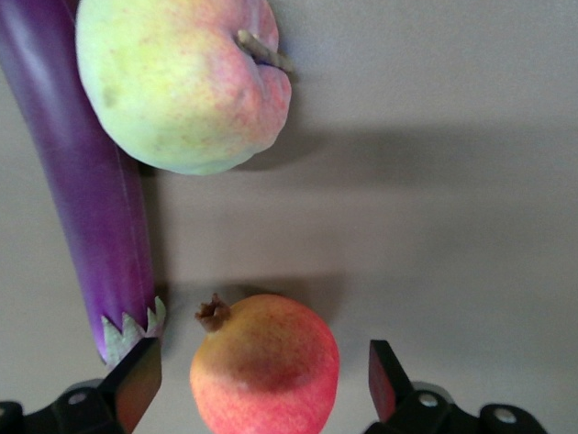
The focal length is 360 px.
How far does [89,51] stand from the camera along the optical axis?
0.359 feet

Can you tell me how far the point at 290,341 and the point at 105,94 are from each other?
0.126 meters

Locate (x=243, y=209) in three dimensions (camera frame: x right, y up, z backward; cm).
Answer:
(-2.5, 0.4, -19.8)

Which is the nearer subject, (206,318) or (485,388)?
(206,318)

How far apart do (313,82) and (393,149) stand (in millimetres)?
52

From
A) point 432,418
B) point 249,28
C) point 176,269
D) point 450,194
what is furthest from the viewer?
point 176,269

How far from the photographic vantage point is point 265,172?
0.189 m

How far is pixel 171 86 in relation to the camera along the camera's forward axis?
10.8 cm

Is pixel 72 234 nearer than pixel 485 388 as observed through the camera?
Yes

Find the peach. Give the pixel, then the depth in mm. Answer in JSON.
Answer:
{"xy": [178, 85], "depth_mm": 108}

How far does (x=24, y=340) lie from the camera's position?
0.242 meters

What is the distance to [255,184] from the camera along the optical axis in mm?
192

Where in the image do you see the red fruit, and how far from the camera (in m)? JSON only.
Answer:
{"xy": [265, 373], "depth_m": 0.158}

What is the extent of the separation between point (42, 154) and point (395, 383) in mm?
173

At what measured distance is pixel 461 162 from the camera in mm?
179

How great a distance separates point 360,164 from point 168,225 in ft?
0.370

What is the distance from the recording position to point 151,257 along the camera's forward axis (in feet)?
0.697

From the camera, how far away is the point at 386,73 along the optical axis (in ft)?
0.550

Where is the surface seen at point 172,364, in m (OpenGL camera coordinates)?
(-0.080, -0.101, -0.242)
